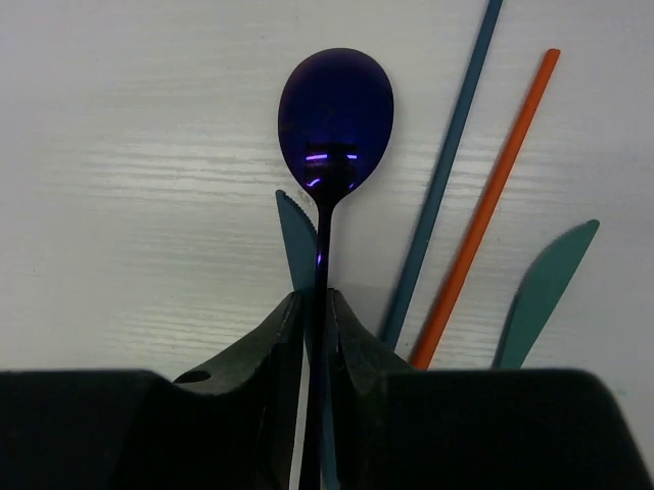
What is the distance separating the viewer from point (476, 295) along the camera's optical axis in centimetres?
15.1

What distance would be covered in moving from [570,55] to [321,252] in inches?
4.38

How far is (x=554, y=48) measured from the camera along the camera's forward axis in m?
0.140

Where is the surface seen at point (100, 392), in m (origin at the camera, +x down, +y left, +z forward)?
(0.012, 0.019, 0.033)

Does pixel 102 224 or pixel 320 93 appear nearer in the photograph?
pixel 320 93

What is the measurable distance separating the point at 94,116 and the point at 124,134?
0.045ft

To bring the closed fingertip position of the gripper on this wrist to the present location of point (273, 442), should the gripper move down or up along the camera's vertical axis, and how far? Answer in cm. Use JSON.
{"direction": "down", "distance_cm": 1.8}

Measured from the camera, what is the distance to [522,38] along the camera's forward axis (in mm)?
140

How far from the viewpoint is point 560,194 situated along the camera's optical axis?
0.475ft

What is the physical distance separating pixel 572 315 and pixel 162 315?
15.8 cm

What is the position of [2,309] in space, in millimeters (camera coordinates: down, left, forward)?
(26, 137, 167)

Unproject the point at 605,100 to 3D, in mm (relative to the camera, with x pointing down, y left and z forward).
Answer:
(-52, -97, 140)

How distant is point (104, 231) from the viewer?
0.524 ft

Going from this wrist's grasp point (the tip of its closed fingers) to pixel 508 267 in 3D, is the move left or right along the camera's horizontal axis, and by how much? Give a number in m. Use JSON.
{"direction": "right", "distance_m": 0.072}

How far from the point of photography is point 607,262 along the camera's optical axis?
14.6cm

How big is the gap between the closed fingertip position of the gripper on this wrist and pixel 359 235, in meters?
0.029

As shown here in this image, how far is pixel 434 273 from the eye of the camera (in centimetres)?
15.1

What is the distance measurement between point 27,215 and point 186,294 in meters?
0.073

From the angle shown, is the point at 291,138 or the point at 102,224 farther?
the point at 102,224

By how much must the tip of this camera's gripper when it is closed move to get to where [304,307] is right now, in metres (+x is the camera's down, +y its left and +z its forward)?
(0.002, 0.004, -0.003)

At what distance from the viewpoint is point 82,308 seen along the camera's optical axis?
0.164 m

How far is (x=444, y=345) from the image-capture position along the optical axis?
15.4 centimetres

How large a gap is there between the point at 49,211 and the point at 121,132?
4.4cm

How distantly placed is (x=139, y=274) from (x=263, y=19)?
0.108 metres
